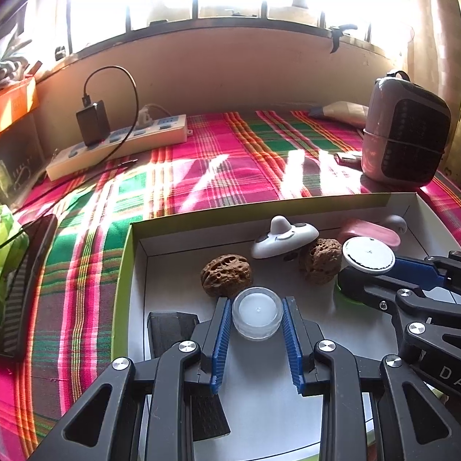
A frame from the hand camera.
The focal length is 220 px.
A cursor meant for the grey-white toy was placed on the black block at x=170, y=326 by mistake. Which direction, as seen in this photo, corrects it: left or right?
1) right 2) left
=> 1) right
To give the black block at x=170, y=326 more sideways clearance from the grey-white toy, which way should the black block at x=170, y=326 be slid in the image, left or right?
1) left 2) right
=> 1) left
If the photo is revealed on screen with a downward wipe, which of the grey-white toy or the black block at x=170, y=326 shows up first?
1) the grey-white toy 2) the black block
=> 1) the grey-white toy
